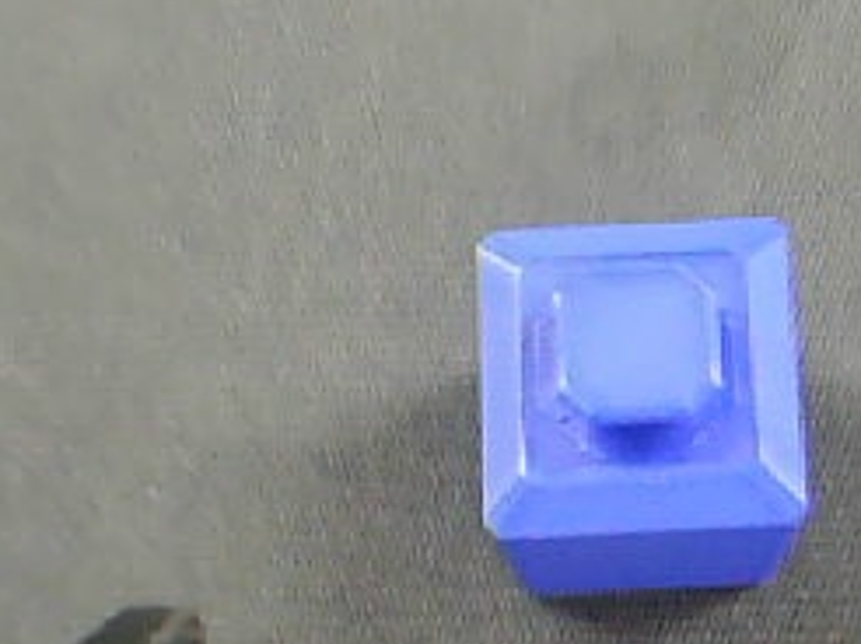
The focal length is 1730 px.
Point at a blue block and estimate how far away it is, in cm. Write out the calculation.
Position in the image: (638, 344)
Endpoints: (483, 415), (801, 399)
Span in pixels = sqrt((801 - 483)**2 + (415 - 399)**2) = 318 px
Real span ~ 4.6 cm
Depth = focal length * real span / span in pixels = 1730 * 4.6 / 318 = 25.0 cm
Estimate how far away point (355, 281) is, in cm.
33.1
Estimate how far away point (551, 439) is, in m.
0.248
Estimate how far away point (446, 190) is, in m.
0.337
